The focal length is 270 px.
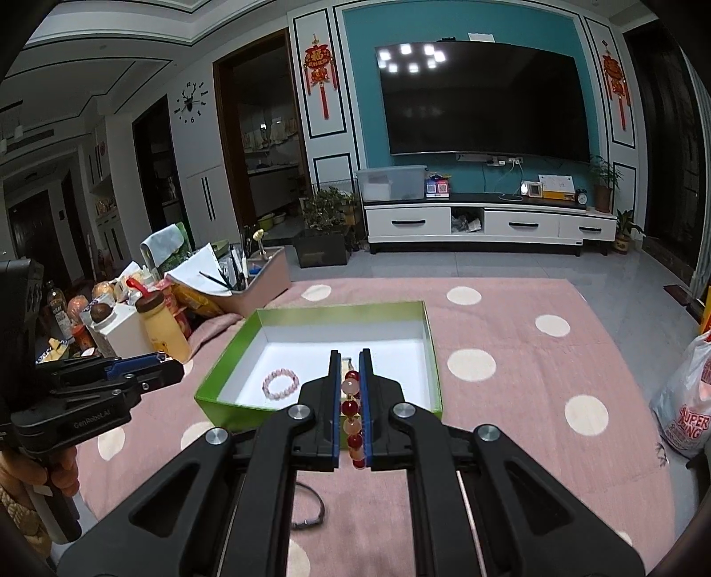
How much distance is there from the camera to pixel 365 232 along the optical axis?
2.123 m

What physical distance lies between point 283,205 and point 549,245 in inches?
128.80

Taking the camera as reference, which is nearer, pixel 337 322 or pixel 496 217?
pixel 337 322

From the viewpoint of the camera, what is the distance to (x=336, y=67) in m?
1.647

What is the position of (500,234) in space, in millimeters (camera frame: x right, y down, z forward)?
(1033, -373, 1674)

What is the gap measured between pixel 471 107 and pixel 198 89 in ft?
8.651

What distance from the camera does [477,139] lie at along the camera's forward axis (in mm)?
1631

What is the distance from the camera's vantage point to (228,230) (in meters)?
2.700

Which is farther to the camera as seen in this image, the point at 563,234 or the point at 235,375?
the point at 563,234

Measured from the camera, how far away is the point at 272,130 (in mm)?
3622

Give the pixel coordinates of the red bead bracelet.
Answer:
(351, 412)

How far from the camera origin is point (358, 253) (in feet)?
6.904

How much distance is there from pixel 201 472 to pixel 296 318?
0.392 m

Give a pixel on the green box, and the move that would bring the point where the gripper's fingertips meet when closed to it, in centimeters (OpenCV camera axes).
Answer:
[310,318], offset (-6.6, 1.1, 30.1)

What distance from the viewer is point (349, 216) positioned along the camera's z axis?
6.806 feet

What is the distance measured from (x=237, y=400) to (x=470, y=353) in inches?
13.83

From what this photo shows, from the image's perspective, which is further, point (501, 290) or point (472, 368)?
point (501, 290)

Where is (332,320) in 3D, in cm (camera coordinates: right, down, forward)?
(-3.0, 5.0, 42.7)

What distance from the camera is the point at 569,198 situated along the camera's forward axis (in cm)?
155.2
